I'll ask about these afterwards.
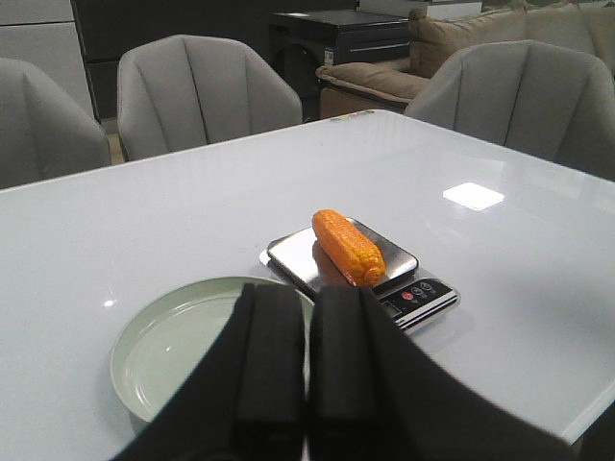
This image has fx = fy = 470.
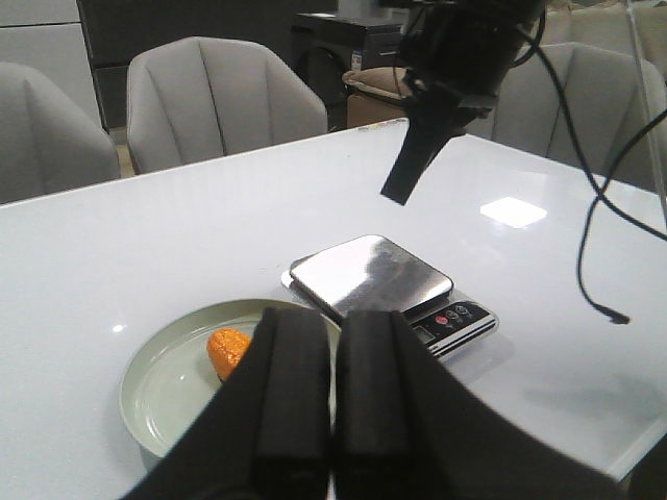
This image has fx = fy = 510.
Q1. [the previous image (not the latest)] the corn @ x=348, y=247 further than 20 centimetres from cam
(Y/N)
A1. Y

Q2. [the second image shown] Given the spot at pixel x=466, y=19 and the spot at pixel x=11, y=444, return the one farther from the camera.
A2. the spot at pixel x=11, y=444

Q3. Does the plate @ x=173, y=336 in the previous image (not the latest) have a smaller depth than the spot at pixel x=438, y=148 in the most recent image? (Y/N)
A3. N

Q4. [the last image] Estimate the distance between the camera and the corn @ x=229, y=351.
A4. 43.1 centimetres

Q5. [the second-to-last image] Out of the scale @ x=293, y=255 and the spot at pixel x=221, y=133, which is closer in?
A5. the scale @ x=293, y=255

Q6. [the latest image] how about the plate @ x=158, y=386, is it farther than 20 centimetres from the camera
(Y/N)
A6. Y

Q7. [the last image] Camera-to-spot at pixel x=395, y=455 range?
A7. 7.7 centimetres

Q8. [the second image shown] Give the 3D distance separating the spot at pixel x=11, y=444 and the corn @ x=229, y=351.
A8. 17.9 centimetres

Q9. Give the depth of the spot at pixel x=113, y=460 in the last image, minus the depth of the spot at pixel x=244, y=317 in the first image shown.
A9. 29.0 centimetres

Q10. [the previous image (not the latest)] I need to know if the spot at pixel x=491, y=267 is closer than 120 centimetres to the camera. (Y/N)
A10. Y

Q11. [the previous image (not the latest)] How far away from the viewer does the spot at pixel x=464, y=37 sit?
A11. 204.9 centimetres

